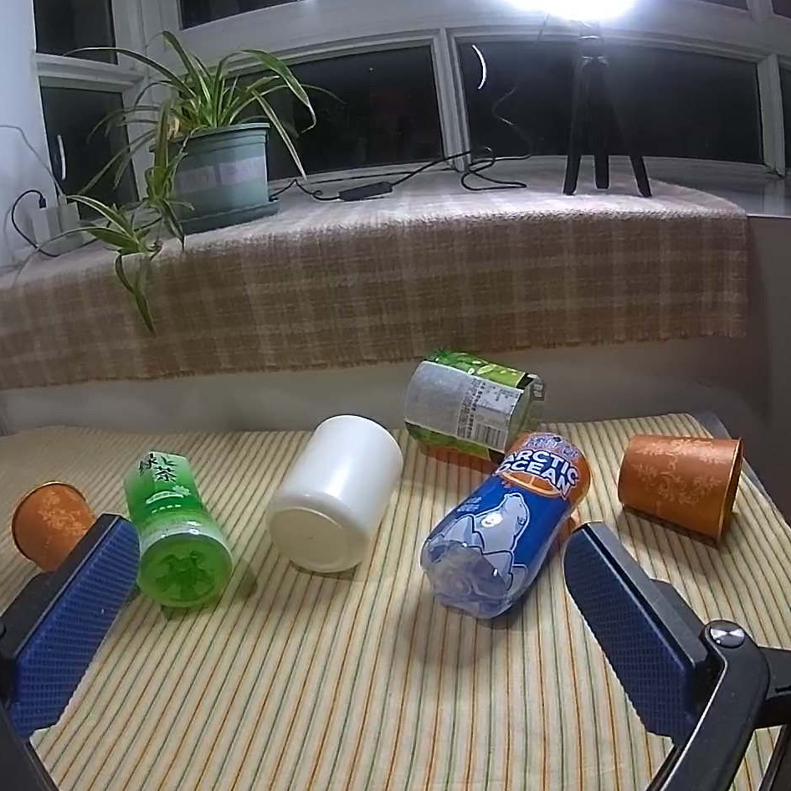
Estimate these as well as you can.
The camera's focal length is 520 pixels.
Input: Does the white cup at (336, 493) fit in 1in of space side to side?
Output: No
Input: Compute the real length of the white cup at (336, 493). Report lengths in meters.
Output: 0.118m
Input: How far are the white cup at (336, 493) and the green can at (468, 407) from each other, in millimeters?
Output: 135mm
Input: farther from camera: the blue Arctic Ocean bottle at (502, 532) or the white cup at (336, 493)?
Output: The white cup
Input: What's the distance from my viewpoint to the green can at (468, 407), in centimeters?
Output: 39.0cm
